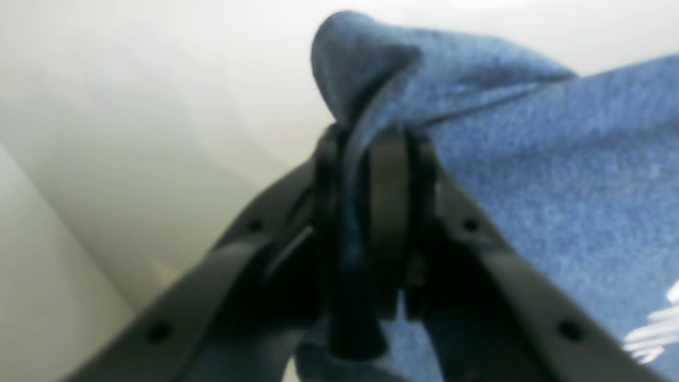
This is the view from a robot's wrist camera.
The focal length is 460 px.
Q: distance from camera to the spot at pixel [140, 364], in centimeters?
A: 5.9 centimeters
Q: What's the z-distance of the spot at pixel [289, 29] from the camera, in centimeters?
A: 30.8 centimeters
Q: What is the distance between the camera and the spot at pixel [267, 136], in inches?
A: 13.9 inches
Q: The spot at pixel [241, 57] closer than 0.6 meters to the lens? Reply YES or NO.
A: YES
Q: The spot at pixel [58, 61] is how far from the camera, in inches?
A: 12.7 inches
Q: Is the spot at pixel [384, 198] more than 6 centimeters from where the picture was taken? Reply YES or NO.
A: YES
